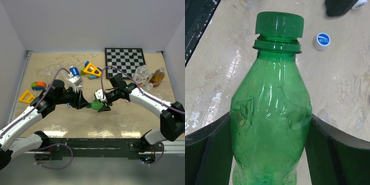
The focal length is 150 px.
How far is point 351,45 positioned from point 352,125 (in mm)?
169

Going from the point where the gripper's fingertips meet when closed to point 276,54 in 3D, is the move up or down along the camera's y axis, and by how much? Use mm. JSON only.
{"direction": "up", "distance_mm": 43}

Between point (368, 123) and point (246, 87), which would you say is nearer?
point (246, 87)

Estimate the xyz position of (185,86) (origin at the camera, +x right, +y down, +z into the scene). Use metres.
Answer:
(-0.158, -0.010, 0.253)

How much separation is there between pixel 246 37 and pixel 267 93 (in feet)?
0.76

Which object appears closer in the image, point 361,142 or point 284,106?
point 361,142

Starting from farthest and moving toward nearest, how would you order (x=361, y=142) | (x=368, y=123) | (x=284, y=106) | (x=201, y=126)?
(x=368, y=123) → (x=201, y=126) → (x=284, y=106) → (x=361, y=142)

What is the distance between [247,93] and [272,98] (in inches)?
0.67

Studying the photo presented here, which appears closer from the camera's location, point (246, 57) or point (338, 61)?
point (246, 57)

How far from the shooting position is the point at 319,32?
1.059ft

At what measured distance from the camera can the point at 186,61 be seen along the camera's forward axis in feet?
0.85

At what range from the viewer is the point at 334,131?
9.2 cm

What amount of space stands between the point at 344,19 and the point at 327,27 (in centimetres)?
4.9

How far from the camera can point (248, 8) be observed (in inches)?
11.91

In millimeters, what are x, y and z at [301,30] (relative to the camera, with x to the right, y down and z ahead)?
(15, -38, 94)

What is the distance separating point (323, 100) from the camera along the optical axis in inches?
11.67

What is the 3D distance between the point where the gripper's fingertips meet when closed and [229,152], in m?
0.05

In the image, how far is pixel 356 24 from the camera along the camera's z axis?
13.55 inches

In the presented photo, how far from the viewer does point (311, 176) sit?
0.11 m

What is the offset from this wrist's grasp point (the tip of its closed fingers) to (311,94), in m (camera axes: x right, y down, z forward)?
(0.073, -0.016, 0.145)

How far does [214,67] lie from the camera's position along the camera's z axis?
269mm

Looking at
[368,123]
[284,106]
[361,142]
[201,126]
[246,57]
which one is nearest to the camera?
[361,142]

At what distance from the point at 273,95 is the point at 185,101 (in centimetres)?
22.0

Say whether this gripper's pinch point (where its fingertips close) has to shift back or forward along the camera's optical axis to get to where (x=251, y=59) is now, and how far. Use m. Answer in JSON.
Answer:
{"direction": "forward", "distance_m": 0.136}

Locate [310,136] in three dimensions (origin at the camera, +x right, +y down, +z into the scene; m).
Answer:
(0.025, 0.034, 0.115)

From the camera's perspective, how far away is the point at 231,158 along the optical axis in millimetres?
118

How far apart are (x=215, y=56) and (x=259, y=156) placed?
22.8 cm
